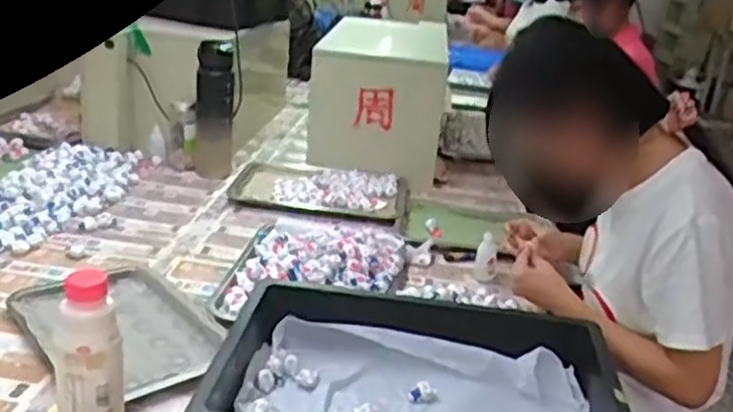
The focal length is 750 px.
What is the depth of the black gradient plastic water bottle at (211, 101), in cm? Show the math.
Edge pixels: (216, 39), (211, 179)
Physical size: about 28.7 cm
Size in pixels = sqrt((216 - 211)^2 + (179 - 39)^2) = 140 px
Depth = focal length * physical size / size in pixels = 750 * 28.7 / 140 = 153.8 cm
